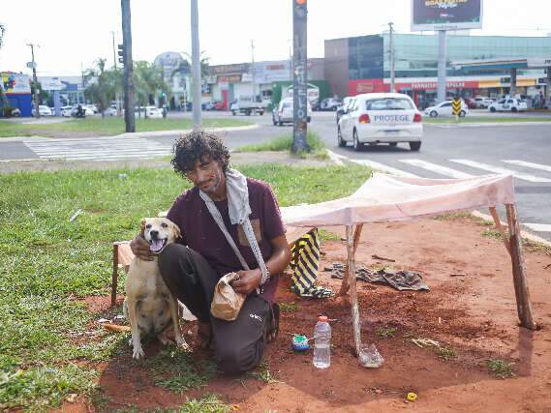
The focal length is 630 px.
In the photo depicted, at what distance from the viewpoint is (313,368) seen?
3763 mm

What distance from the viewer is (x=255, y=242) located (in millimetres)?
3826

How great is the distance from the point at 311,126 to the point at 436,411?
32839 millimetres

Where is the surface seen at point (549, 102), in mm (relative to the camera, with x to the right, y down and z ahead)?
(23380, -8925, 54241)

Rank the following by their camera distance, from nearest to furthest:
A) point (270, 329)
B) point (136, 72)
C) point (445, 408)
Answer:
point (445, 408)
point (270, 329)
point (136, 72)

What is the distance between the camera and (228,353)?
3.56 m

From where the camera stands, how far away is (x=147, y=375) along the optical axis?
363 cm

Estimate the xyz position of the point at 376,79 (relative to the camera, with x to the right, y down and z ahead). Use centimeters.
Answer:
(1221, -1539, 7669)

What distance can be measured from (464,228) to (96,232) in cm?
434

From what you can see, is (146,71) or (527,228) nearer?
(527,228)

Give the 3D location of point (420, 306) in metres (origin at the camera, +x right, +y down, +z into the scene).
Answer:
(1.12, 0.77, 4.87)

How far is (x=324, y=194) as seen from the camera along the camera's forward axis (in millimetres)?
9446

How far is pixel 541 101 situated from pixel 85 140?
152 ft

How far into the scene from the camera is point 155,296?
12.7ft

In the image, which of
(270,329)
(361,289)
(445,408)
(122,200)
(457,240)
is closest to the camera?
(445,408)

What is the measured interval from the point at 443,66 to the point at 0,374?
52854mm

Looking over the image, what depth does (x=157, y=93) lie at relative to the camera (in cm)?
6359

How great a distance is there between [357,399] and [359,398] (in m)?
0.02

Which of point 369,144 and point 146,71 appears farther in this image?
point 146,71

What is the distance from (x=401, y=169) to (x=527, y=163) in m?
3.00

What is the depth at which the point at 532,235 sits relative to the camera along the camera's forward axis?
703 cm

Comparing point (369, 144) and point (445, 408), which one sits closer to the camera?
point (445, 408)

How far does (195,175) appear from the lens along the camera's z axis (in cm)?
379
